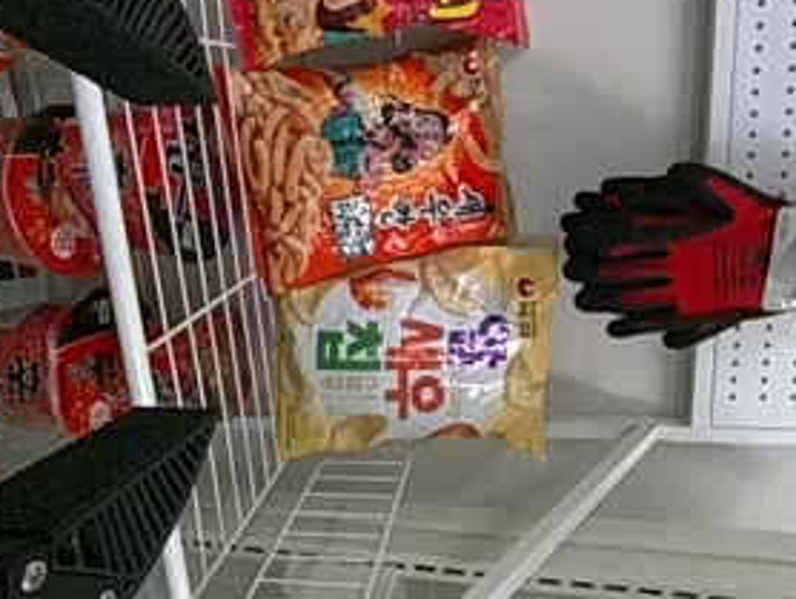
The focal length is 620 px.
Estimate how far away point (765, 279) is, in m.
0.444
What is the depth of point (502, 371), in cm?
51.6
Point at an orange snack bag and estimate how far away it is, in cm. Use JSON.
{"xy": [370, 141], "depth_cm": 46.0}
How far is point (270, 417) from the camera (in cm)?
60.6
